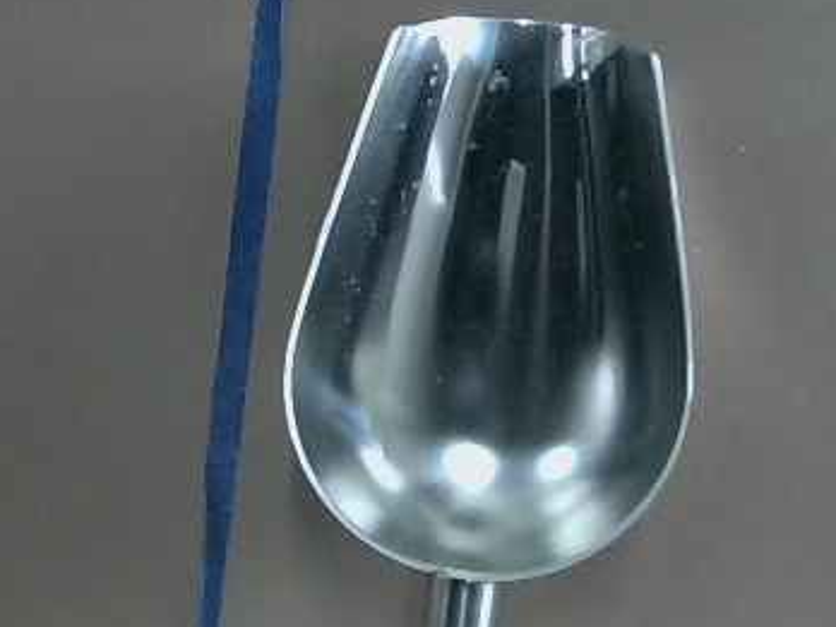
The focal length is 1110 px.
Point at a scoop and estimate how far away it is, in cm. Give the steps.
Location: (491, 349)
Opposite edges: (294, 442), (678, 442)
Apparent size = 678 − 294 = 384 px
True size ≈ 9.6 cm
Distance = focal length × true size ÷ apparent size = 1110 × 9.6 ÷ 384 = 27.8 cm
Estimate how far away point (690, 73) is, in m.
0.31
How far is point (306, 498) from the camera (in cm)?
31.5
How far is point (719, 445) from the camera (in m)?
0.30
